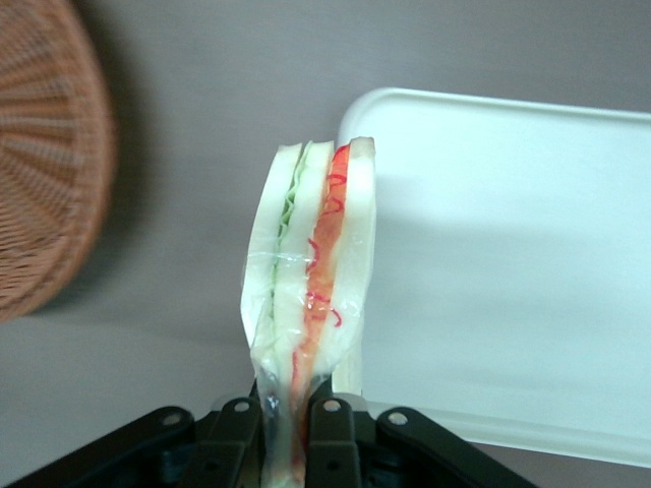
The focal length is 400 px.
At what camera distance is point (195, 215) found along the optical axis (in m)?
0.304

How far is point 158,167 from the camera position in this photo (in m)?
0.296

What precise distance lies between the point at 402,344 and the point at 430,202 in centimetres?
11.5

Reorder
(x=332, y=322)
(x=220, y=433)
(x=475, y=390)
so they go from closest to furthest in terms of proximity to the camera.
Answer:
(x=220, y=433) → (x=332, y=322) → (x=475, y=390)

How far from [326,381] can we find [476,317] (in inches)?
8.09

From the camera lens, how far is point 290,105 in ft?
0.911

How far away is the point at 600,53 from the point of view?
0.252m

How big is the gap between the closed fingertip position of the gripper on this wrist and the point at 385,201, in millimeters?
161

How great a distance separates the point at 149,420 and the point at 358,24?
10.16 inches

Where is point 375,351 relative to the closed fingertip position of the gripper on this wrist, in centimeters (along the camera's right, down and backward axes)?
(5.1, 3.0, -15.6)

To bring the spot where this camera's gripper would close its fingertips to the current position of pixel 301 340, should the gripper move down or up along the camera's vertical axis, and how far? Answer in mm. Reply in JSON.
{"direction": "up", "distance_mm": 23}

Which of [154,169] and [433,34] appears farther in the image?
[154,169]

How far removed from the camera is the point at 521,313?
29.9cm

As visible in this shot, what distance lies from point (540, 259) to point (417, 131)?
0.426 ft

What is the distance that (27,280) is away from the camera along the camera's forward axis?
281 mm

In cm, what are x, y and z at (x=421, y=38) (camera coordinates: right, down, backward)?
(6.2, -13.9, -25.9)

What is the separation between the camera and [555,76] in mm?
257

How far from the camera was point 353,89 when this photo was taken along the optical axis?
0.890 feet

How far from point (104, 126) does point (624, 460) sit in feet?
1.508

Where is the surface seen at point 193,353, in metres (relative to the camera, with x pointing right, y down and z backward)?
(-0.115, 0.089, -0.337)

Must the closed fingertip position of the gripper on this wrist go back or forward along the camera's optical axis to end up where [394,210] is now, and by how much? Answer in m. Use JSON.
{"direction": "forward", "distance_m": 0.126}

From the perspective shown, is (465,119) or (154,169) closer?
(465,119)

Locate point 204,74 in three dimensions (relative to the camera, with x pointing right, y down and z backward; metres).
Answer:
(-0.087, -0.123, -0.276)

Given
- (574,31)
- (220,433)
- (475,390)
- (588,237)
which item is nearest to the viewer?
(220,433)

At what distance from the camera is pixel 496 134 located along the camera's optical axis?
26.9 centimetres

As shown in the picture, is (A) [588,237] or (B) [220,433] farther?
(A) [588,237]

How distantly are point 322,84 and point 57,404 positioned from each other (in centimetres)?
37.0
